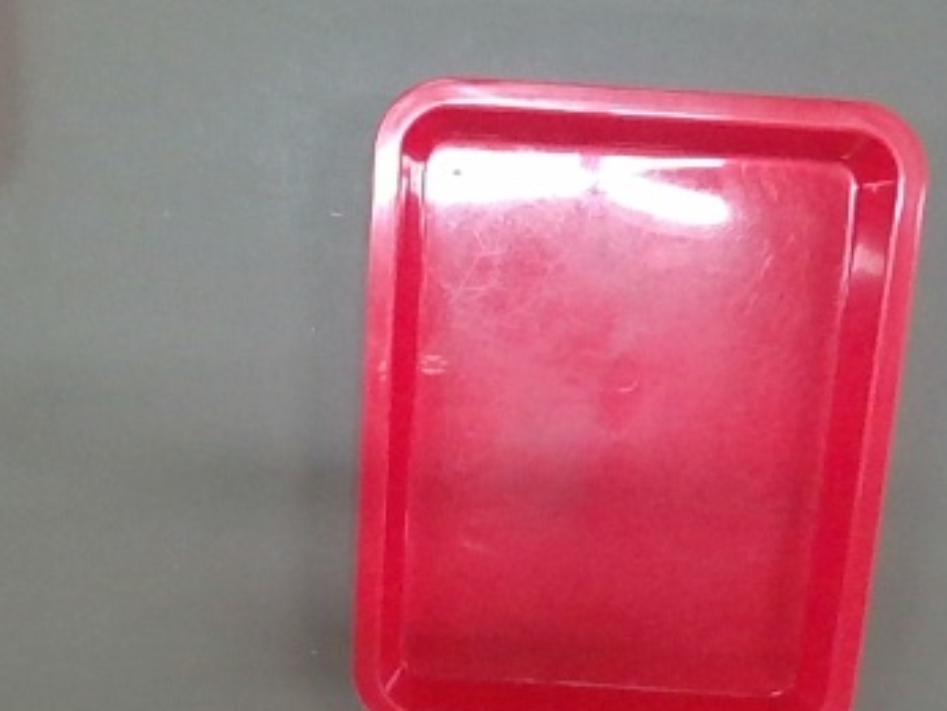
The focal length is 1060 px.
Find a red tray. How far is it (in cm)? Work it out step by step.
Pixel: (639, 293)
Opposite edges: (364, 403), (889, 433)
Size in the image = sqrt((889 - 364)**2 + (433 - 403)**2) = 526 px
Real size ~ 26.3 cm
Depth = focal length * real size / size in the image = 1060 * 26.3 / 526 = 53.0 cm
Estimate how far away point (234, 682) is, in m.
0.595
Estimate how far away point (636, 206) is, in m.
0.533
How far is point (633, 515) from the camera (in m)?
0.566
